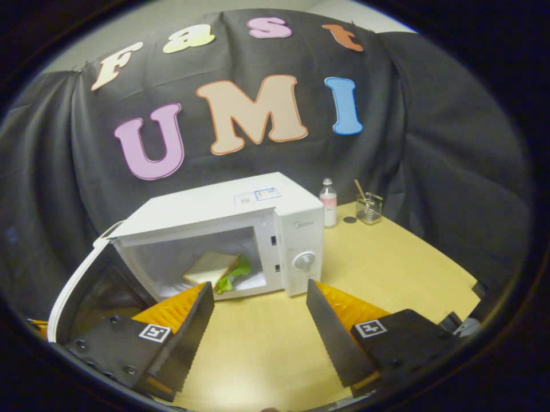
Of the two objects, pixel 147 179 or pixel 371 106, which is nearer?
pixel 147 179

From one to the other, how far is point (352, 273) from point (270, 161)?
1.646ft

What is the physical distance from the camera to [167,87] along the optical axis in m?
0.441

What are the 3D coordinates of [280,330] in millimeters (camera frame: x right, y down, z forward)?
(19, 280, 288)

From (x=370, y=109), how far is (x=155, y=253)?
1.035 metres

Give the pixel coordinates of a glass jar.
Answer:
(369,208)

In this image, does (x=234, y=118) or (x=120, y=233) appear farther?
(x=234, y=118)

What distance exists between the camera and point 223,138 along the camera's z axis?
58.4cm

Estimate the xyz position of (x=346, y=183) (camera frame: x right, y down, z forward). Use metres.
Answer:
(0.321, -0.115, 0.779)

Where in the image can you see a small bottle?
(328, 202)

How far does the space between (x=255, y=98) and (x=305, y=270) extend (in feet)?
2.024

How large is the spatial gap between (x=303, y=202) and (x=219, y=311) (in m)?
0.330

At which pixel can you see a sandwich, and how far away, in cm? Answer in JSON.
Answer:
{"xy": [213, 270], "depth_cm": 37.9}

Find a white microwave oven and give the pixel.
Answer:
(232,229)

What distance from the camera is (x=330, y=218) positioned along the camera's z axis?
2.134 feet

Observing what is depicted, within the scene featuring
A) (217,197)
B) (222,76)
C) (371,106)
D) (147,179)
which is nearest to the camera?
(217,197)

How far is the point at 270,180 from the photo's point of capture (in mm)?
476

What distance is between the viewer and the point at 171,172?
0.591 metres

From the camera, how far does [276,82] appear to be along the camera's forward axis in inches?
20.79

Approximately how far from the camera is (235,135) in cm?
58.9

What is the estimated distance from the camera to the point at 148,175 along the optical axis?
57.1cm
